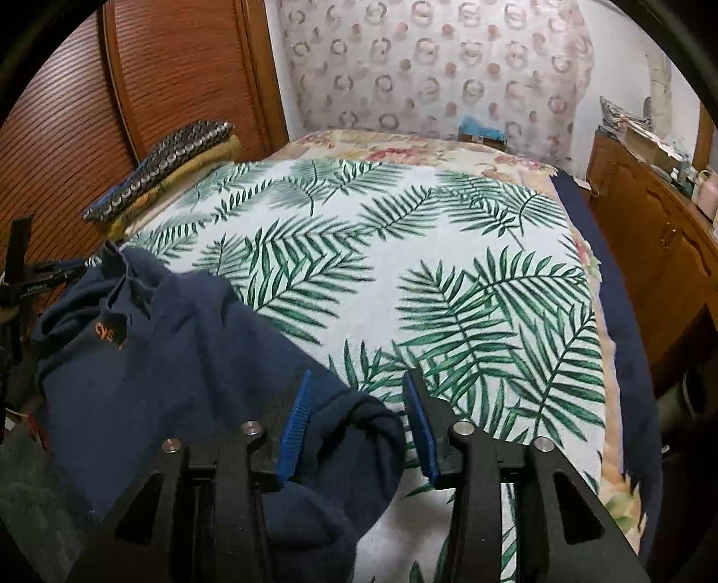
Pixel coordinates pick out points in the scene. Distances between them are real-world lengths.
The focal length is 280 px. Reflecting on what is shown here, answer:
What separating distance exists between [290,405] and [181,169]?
1.551 feet

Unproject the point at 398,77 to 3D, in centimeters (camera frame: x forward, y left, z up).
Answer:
(148.1, -29.9, 164.3)

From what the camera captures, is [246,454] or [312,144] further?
[312,144]

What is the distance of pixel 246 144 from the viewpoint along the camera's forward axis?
1113 mm

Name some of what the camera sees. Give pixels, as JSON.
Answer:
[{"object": "leaf-print bedspread", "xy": [404, 278]}, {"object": "wooden dresser", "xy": [651, 233]}]

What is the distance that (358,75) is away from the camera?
1.546 metres

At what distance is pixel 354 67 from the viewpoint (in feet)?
4.920

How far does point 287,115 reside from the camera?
1.907 meters

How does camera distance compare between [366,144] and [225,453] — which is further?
[366,144]

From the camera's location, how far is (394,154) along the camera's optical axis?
3.725 ft

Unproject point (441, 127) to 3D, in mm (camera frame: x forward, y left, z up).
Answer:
(1678, -627, 1322)

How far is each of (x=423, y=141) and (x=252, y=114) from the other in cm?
89.0

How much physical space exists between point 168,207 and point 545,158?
2204 mm

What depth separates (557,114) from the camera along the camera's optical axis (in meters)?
1.173

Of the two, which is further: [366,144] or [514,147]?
[514,147]

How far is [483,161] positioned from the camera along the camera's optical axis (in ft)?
3.459

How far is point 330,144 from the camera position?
4.125 ft

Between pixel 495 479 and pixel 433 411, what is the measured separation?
35 millimetres
